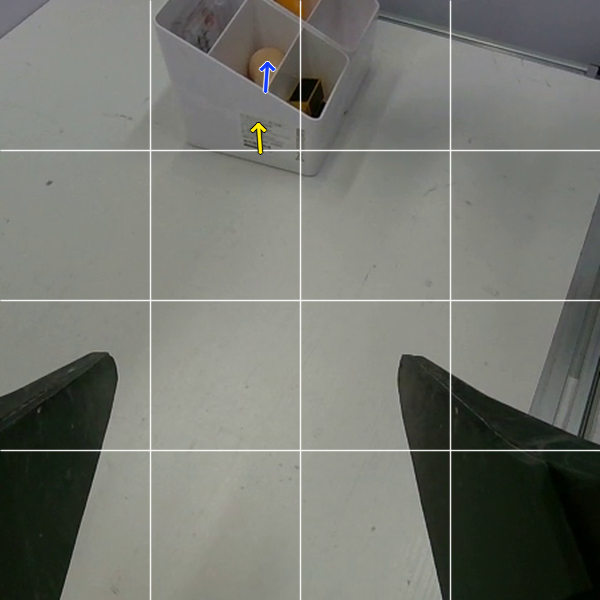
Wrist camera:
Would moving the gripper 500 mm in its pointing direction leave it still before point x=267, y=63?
No

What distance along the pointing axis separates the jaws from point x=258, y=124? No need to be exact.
346 mm

